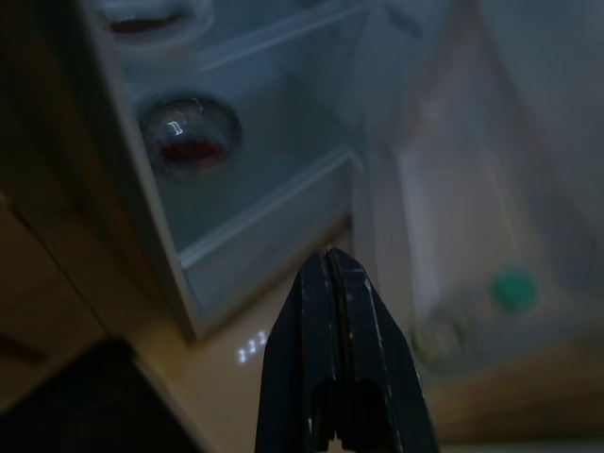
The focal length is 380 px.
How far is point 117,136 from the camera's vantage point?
29.8cm

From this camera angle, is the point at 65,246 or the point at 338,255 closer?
the point at 338,255

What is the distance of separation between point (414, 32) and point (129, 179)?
41.0 centimetres

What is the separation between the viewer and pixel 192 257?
538 millimetres

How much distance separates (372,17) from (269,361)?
0.607 m

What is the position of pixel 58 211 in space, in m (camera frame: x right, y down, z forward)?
(-0.575, -0.036, 0.885)

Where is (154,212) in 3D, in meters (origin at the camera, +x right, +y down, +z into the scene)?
(-0.141, -0.014, 0.360)

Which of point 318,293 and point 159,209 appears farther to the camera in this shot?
point 159,209

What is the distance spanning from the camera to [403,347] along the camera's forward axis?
73 millimetres

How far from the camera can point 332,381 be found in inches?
2.63

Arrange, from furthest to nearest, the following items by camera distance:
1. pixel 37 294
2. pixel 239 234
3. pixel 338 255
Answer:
1. pixel 37 294
2. pixel 239 234
3. pixel 338 255

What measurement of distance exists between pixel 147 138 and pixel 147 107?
0.047 m

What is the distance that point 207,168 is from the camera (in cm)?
59.1

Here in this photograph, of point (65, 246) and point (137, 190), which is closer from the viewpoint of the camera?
point (137, 190)

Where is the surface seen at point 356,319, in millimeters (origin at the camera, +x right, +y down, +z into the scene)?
(11, 18, 76)

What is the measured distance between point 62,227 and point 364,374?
3.240ft

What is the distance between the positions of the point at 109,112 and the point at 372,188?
17.47 inches

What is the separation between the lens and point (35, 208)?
0.875m

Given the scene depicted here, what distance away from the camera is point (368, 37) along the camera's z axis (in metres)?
0.583

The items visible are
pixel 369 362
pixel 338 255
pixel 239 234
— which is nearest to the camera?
pixel 369 362

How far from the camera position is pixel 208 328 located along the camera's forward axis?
718 mm

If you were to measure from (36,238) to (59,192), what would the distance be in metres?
0.116

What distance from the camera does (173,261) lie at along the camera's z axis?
452 millimetres
